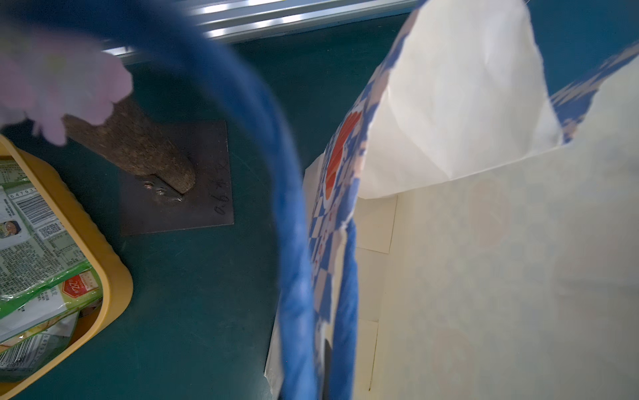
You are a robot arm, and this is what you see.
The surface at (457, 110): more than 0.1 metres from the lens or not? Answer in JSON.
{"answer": false}
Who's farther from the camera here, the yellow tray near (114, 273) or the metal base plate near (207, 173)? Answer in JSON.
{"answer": "metal base plate"}
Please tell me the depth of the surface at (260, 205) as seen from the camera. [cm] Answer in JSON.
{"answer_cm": 32}
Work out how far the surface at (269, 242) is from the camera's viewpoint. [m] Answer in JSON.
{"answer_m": 0.32}
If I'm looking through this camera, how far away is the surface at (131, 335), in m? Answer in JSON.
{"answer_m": 0.28}
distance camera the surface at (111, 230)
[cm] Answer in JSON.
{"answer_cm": 29}
